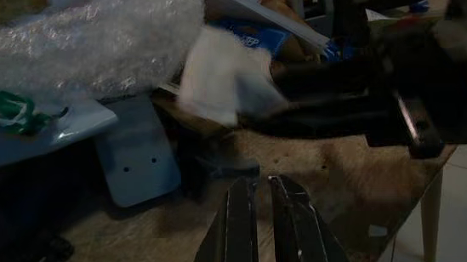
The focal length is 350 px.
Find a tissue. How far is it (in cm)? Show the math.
Location: (217, 79)
Opposite edges: (184, 64), (286, 98)
Apparent span = sqrt((286 - 184)^2 + (98 - 64)^2) = 108 px
True span ≈ 5.8 cm
Distance = focal length * true span / apparent span = 350 * 5.8 / 108 = 18.8 cm
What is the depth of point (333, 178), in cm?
27.6
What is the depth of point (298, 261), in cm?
7.0
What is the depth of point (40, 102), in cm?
18.4
